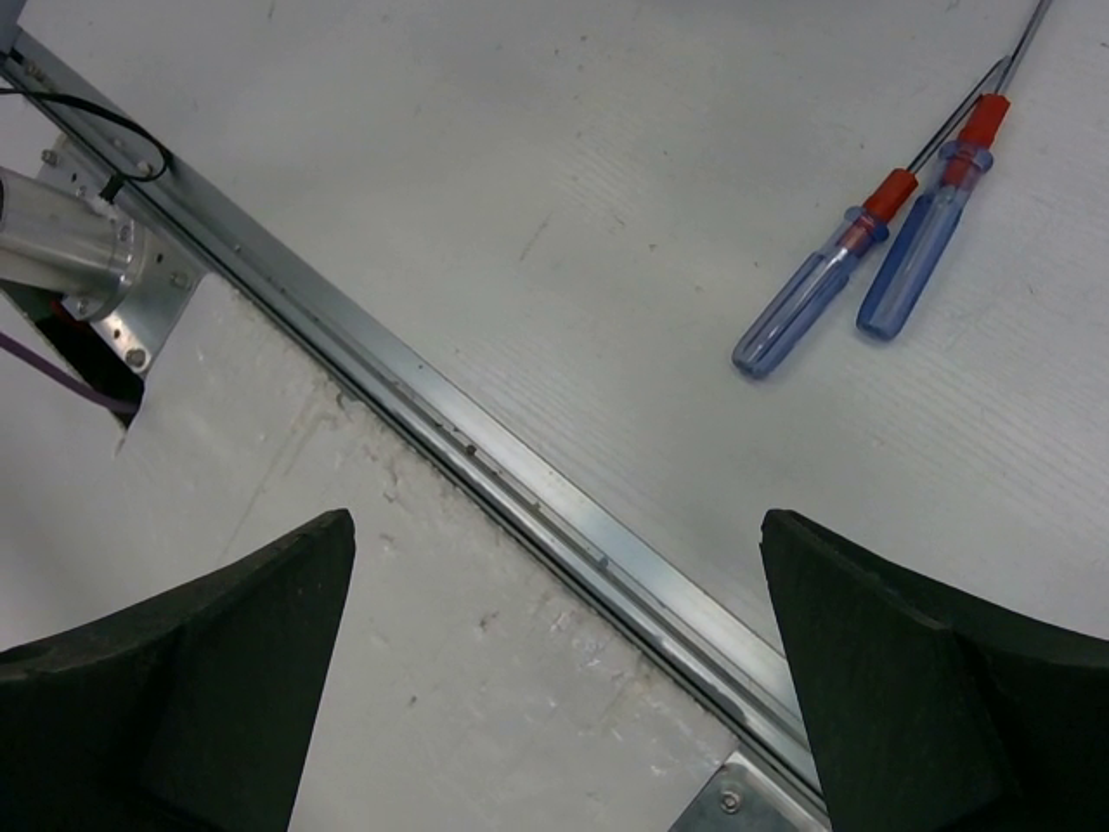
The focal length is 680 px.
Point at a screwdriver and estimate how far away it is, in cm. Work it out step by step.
Position in the image: (822, 276)
Edge pixels: (741, 372), (1008, 58)
Size in the image = √((1008 - 741)² + (372 - 58)²) = 412 px
True size ≈ 16.4 cm
Distance = focal length × true size / size in the image = 680 × 16.4 / 412 = 27.1 cm
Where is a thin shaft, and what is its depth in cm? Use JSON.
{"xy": [1026, 39], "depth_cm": 27.0}
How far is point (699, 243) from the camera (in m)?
0.32
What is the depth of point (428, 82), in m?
0.38
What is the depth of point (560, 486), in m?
0.33
